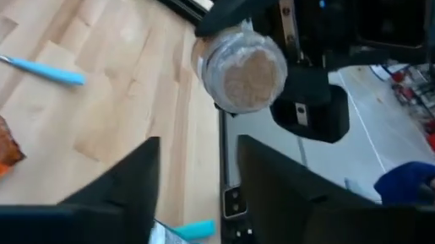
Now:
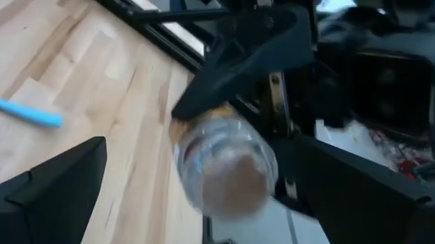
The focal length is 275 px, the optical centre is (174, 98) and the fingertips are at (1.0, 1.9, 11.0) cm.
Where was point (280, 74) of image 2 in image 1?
[290, 5]
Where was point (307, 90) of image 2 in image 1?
[315, 21]
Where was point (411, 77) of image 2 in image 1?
out of view
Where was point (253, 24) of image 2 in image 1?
out of view
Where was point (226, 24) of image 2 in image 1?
out of view
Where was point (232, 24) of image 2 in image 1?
out of view
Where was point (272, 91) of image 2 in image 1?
[283, 23]
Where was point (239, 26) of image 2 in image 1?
out of view
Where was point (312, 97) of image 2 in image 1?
[319, 24]
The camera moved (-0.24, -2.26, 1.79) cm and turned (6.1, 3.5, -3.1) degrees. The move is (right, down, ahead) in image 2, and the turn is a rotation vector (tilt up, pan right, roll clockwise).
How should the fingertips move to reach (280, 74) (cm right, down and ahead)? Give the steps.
Same point in image 1: (290, 5)
Lens distortion: small
Corrected for the turn = (290, 5) rotated by (-6.1, -3.5, 3.1) degrees = (272, 44)
Parallax in y = 44 - 74 = -30 px
Pixels from centre = 44 - 98 = -54 px
Depth = (focal length × move down - pixels from centre × move ahead) / parallax = (275 × (-2.26) - (-54) × 1.79) / (-30) = (-621.5 - (-96.66)) / (-30) = -524.84 / (-30) = 17.5 cm
Right of the camera = (x - centre x) × depth / focal length = (280 - 174) × 17.5 / 275 = 6.7 cm
Down from the camera = (y - centre y) × depth / focal length = (74 - 98) × 17.5 / 275 = -1.5 cm
Offset = (right, down, depth) - fingertips = (6.7, -1.5, 17.5) - (1.0, 1.9, 11.0) = (5.7, -3.4, 6.5) cm
Is that point where the fingertips would close? no
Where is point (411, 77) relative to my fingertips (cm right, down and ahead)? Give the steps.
Same point in image 1: out of view, so can't triangulate
Depth by eye ≈ 13.1 cm
Right of the camera ≈ 11.5 cm
Down from the camera ≈ -1.0 cm
Offset = (right, down, depth) - fingertips = (11.5, -1.0, 13.1) - (1.0, 1.9, 11.0) = (10.5, -2.9, 2.1) cm
Is that point where the fingertips would close? no
